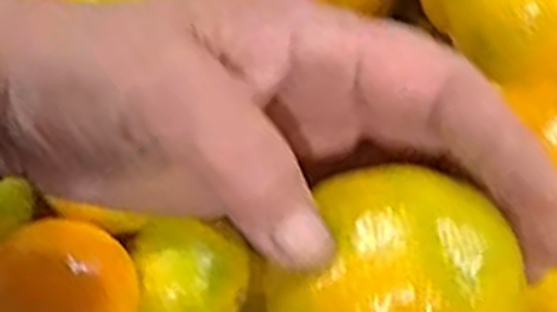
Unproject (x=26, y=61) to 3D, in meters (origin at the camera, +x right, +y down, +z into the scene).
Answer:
(-0.064, -0.024, 0.259)

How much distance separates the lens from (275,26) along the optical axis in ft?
0.85

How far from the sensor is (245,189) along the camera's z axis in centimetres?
24.4

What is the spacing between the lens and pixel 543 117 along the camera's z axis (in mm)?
422

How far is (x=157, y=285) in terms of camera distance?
44.4 centimetres

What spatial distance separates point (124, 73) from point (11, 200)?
202 millimetres

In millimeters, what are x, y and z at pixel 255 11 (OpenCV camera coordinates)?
(-6, -36, 260)

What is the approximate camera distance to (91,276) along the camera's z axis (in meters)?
0.41

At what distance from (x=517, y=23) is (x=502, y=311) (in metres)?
0.15

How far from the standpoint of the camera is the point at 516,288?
0.26 m

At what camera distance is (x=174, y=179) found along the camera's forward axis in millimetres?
283

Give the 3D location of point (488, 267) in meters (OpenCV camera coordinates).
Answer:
(0.055, 0.029, 0.263)

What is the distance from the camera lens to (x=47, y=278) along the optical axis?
15.83 inches

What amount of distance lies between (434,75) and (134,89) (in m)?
0.08

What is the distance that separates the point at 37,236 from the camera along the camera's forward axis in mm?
412

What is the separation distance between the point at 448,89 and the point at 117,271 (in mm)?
202
